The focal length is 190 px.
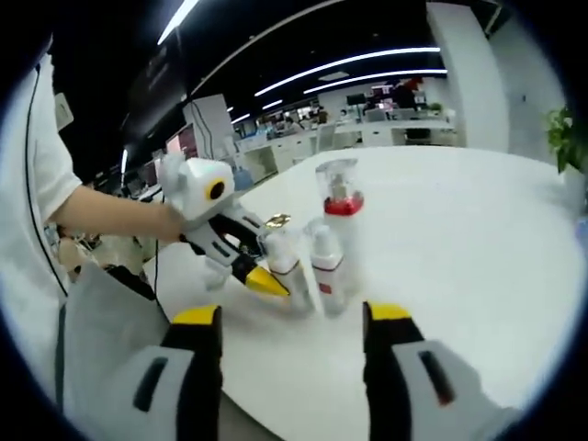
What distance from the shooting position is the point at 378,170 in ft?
2.050

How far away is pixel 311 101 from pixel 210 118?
2818 mm

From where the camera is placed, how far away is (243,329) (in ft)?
0.744

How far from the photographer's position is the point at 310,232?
183 millimetres

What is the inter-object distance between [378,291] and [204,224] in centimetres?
23.5

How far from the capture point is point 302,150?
102.43 inches

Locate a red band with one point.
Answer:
(344, 205)

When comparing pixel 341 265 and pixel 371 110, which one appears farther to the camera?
pixel 371 110

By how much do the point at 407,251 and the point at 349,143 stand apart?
14.544ft

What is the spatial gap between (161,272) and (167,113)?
1.847 ft

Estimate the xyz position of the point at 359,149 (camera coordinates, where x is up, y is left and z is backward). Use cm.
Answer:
(40.7, -39.0, -101.7)

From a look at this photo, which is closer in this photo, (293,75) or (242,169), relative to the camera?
(242,169)

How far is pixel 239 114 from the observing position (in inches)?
194.14

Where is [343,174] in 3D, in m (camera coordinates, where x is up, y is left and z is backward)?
(0.044, -0.049, -0.178)

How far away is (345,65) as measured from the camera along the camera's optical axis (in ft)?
13.075

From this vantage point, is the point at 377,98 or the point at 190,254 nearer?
the point at 190,254

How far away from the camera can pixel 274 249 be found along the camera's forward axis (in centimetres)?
18.2

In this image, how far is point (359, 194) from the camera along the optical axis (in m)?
0.195
